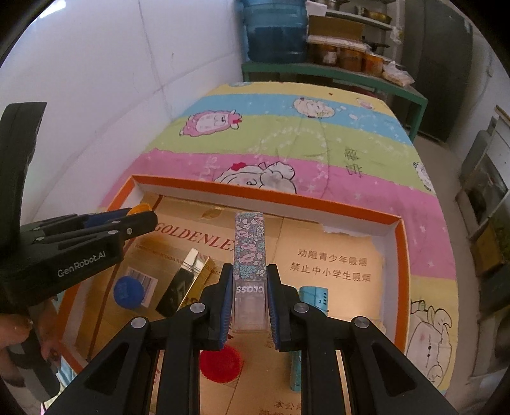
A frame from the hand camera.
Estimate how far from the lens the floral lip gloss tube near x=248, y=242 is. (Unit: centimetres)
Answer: 12.4 centimetres
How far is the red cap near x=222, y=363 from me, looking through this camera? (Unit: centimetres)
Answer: 10.9 centimetres
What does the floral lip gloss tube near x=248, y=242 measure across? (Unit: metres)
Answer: 0.019 metres
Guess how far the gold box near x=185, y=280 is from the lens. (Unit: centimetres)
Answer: 13.9 centimetres
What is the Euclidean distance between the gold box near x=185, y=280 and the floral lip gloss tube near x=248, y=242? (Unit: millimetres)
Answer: 60 millimetres
